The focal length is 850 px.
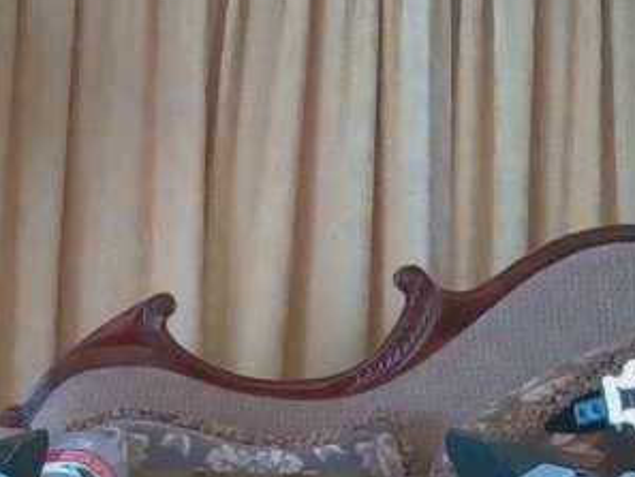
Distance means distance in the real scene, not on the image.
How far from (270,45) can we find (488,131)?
2.227ft

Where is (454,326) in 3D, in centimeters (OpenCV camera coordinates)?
(30.1, 19.7, 194.2)

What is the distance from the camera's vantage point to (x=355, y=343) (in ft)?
7.876

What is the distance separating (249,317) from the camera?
240.5cm

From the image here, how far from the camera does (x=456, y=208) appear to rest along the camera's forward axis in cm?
250.4

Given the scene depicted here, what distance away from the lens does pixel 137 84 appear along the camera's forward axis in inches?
93.49

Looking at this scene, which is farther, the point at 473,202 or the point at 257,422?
the point at 473,202

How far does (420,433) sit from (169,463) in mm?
529

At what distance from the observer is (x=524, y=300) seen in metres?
1.939

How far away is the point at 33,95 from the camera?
232.3 centimetres

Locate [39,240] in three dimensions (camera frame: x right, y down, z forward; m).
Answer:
(-0.783, 0.006, 2.304)

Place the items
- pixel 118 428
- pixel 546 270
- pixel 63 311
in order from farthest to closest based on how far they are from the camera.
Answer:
pixel 63 311 → pixel 546 270 → pixel 118 428

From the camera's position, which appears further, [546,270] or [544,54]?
[544,54]

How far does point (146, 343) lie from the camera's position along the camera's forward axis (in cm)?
182.3

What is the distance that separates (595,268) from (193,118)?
1.116 m

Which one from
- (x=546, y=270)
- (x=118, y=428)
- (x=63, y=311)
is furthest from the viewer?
(x=63, y=311)

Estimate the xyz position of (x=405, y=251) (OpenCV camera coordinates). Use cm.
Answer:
(23.7, 3.6, 239.9)

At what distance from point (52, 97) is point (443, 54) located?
1.124 m

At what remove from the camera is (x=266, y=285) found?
94.53 inches

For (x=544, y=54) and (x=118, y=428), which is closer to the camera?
(x=118, y=428)

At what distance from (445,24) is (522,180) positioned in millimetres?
500

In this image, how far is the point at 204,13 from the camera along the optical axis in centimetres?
237.2

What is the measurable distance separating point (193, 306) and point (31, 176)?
592 mm
